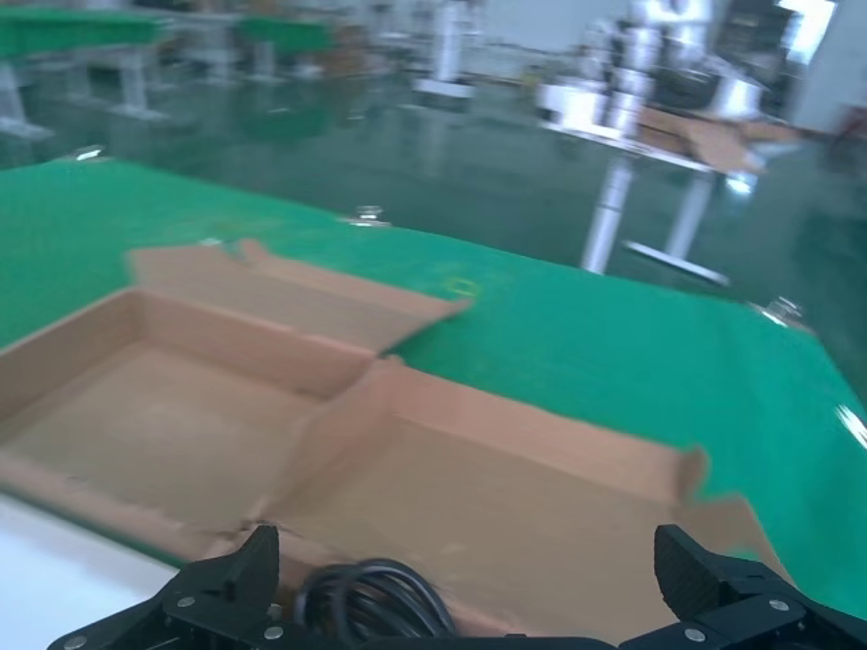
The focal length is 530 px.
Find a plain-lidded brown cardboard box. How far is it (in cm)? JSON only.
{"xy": [221, 398], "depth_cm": 42.2}
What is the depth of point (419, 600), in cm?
24.0
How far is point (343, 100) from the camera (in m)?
4.520
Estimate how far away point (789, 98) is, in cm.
171.1
